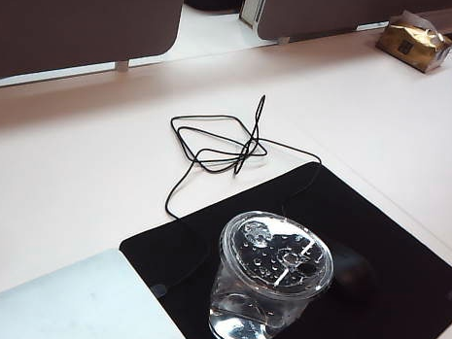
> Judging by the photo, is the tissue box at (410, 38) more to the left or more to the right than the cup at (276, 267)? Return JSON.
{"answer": "right"}
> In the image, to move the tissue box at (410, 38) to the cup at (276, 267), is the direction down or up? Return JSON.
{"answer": "down"}
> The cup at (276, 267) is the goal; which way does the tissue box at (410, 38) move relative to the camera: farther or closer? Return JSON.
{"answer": "closer"}
